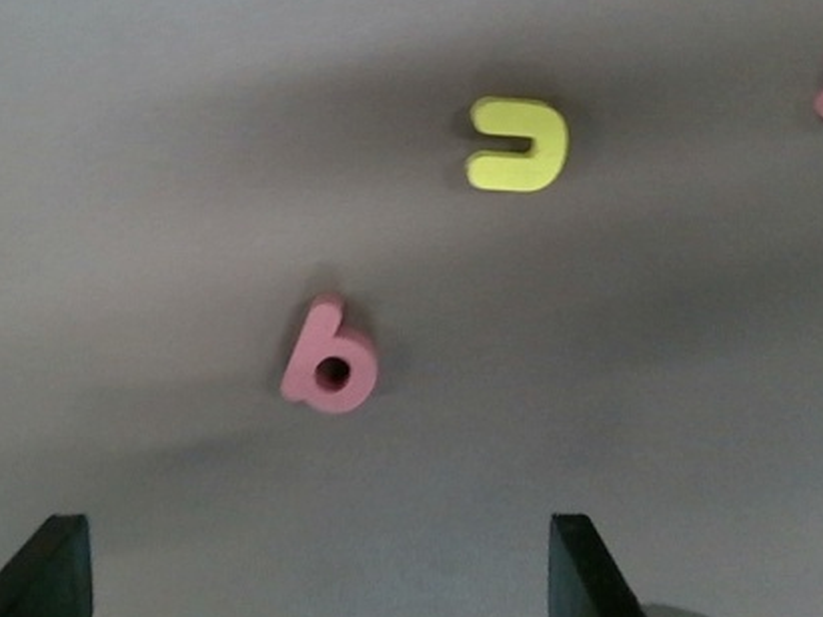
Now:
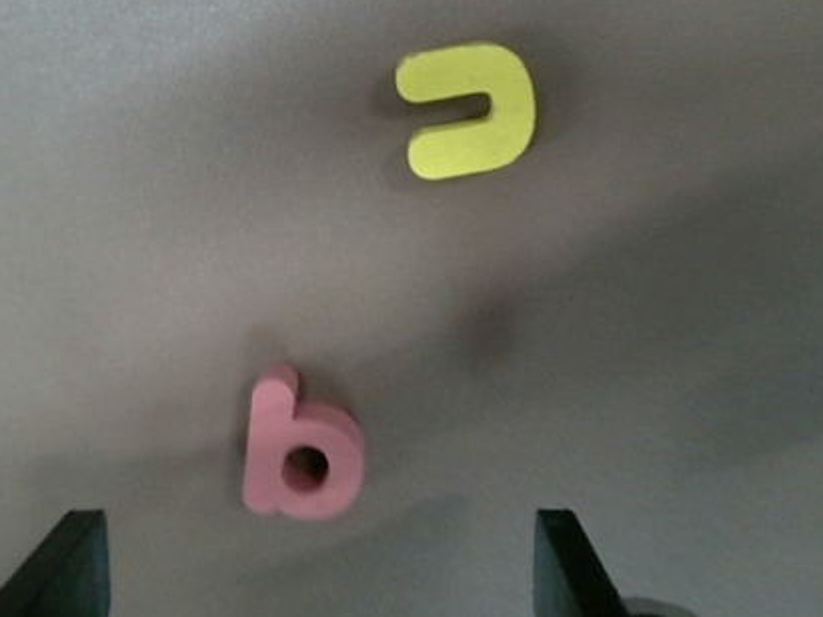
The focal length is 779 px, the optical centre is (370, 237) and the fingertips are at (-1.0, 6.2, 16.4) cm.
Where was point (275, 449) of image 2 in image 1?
[314, 356]
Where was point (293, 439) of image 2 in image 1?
[330, 351]
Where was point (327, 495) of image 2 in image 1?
[344, 396]
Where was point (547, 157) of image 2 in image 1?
[565, 190]
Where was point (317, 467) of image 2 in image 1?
[339, 373]
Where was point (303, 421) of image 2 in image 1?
[341, 339]
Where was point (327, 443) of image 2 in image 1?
[354, 359]
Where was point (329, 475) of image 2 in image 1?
[349, 382]
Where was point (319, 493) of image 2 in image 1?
[338, 393]
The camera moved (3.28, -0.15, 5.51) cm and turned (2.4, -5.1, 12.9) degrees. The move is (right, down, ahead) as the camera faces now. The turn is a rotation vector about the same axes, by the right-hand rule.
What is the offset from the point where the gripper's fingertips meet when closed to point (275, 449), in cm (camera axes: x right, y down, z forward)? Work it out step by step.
Match in image 1: (314, 356)
Lens distortion: small
Without the rotation = (314, 356) rotated by (-2.4, 5.1, -12.9) degrees = (415, 391)
Shift in x = 415 - 275 = 140 px
Pixels from centre = 415 - 370 = 45 px
Depth = (focal length × move right - pixels from centre × move ahead) / shift = (779 × 3.28 - 45 × 5.51) / 140 = (2555.12 - 247.95) / 140 = 2307.17 / 140 = 16.5 cm
Right of the camera = (x - centre x) × depth / focal length = (275 - 370) × 16.5 / 779 = -2.0 cm
Down from the camera = (y - centre y) × depth / focal length = (449 - 237) × 16.5 / 779 = 4.5 cm
Offset = (right, down, depth) - fingertips = (-2.0, 4.5, 16.5) - (-1.0, 6.2, 16.4) = (-1.0, -1.7, 0.1) cm
If I closed now, would that point be between the fingertips? maybe
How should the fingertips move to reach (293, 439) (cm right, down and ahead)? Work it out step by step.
Match in image 1: (330, 351)
Lens distortion: small
Without the rotation = (330, 351) rotated by (-2.4, 5.1, -12.9) degrees = (429, 383)
Shift in x = 429 - 293 = 136 px
Pixels from centre = 429 - 370 = 59 px
Depth = (focal length × move right - pixels from centre × move ahead) / shift = (779 × 3.28 - 59 × 5.51) / 136 = (2555.12 - 325.09) / 136 = 2230.03 / 136 = 16.4 cm
Right of the camera = (x - centre x) × depth / focal length = (293 - 370) × 16.4 / 779 = -1.6 cm
Down from the camera = (y - centre y) × depth / focal length = (439 - 237) × 16.4 / 779 = 4.3 cm
Offset = (right, down, depth) - fingertips = (-1.6, 4.3, 16.4) - (-1.0, 6.2, 16.4) = (-0.6, -1.9, 0.0) cm
If I closed now, would that point be between the fingertips? no
